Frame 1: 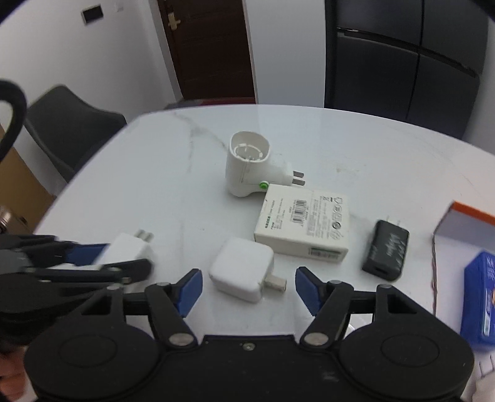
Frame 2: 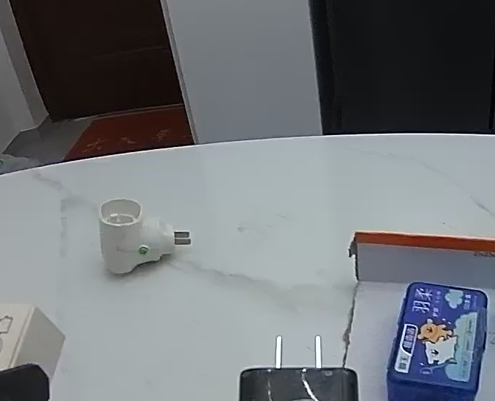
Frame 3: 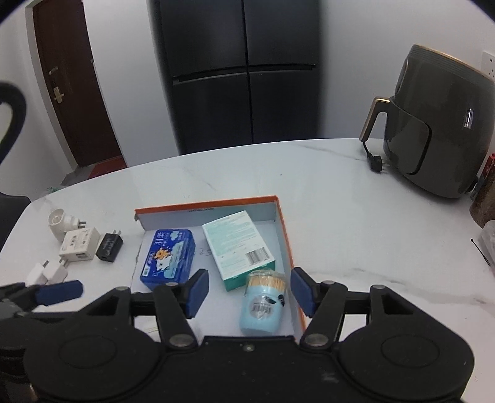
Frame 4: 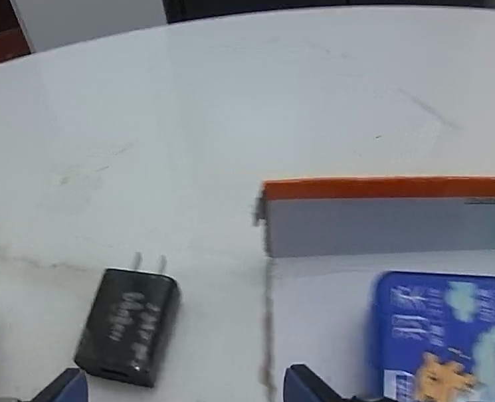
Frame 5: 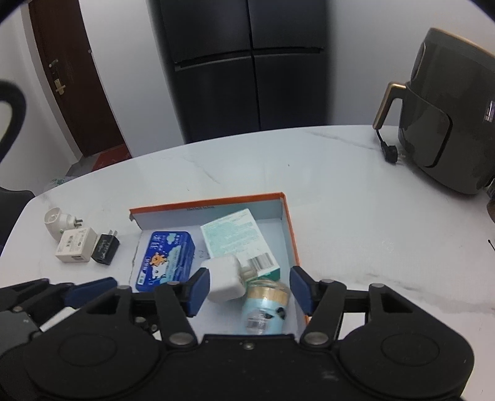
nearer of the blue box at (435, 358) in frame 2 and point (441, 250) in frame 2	The blue box at (435, 358) in frame 2
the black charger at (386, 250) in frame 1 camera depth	16.3 cm
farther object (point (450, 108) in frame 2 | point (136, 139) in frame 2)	Point (136, 139) in frame 2
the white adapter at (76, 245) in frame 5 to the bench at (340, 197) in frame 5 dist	45.2 cm
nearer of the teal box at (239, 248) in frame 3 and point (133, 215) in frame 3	The teal box at (239, 248) in frame 3
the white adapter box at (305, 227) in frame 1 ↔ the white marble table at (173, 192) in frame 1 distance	16.1 cm
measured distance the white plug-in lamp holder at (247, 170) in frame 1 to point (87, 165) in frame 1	33.3 cm
